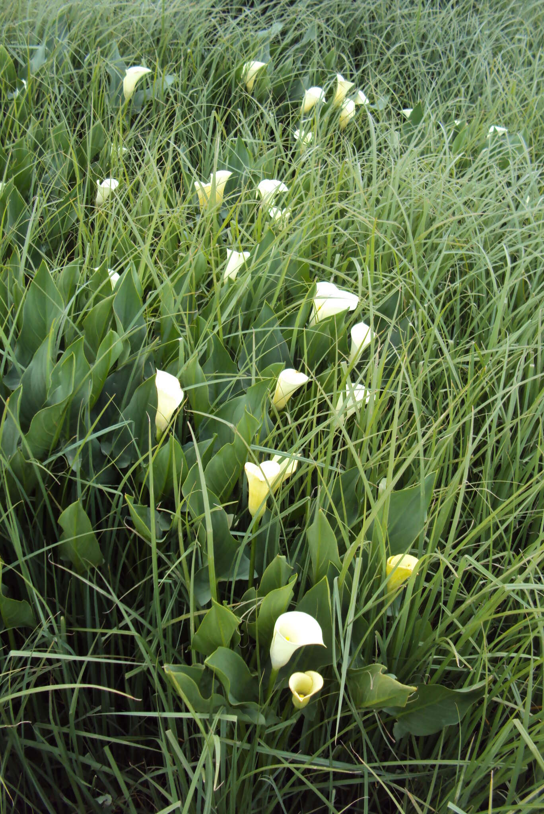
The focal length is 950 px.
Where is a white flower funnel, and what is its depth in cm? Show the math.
Position in the image: (166, 399)
Edges: (161, 434), (168, 373)
Apparent size = √((168 - 161)² + (434 - 373)²) = 61 px
Physical size ≈ 12.0 cm
Distance = focal length · physical size / apparent size = 950 · 12.0 / 61 = 186.9 cm
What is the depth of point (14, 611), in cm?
174.2
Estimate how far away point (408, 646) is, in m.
1.78
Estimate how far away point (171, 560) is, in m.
1.86
